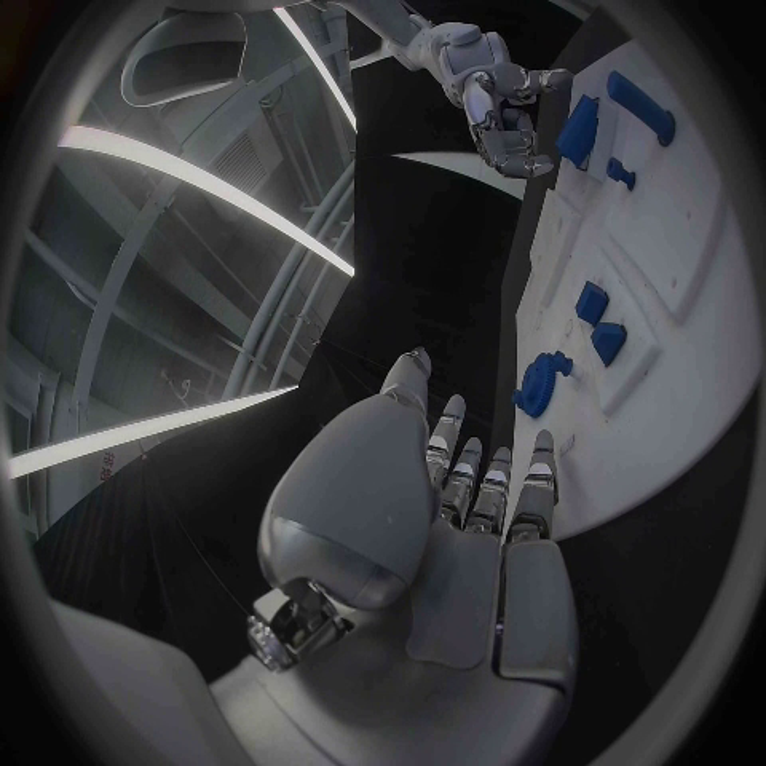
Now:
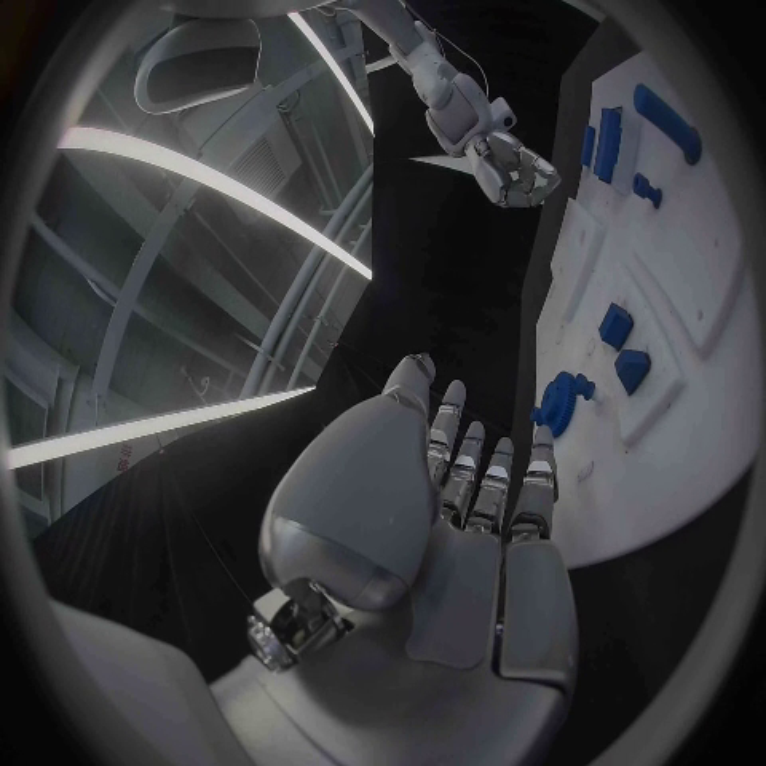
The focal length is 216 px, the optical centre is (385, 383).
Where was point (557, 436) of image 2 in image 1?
[539, 415]
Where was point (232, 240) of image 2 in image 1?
[212, 238]
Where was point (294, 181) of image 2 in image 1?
[275, 177]
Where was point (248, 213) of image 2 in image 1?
[228, 210]
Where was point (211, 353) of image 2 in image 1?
[192, 355]
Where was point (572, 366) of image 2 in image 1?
[551, 347]
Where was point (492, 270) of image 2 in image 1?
[473, 265]
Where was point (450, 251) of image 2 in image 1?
[432, 246]
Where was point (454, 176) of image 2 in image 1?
[434, 173]
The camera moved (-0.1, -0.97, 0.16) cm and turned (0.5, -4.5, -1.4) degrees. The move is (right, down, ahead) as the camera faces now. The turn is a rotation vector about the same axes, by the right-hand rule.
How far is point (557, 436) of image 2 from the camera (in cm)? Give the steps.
Same point in image 1: (539, 415)
Lens distortion: too large to triangulate
Depth by eye ≈ 17.1 cm
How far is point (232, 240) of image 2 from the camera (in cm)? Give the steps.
Same point in image 1: (212, 238)
Lens distortion: too large to triangulate
Depth by eye ≈ 174.0 cm
